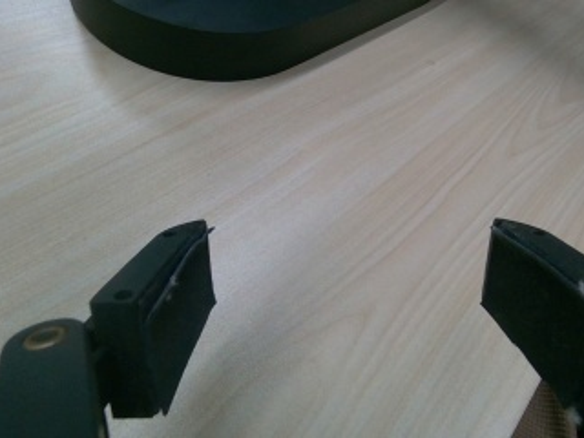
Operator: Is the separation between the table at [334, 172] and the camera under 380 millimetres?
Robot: yes
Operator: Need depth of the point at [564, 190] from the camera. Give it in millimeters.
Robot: about 221 millimetres
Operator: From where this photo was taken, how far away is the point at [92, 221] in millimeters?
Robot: about 159 millimetres
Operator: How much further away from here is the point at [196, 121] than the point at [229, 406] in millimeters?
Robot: about 61 millimetres
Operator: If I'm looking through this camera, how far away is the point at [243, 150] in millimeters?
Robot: about 191 millimetres
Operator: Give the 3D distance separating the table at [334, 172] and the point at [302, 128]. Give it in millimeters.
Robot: about 31 millimetres
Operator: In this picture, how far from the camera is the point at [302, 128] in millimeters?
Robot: about 206 millimetres
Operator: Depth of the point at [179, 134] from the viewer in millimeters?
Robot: about 189 millimetres
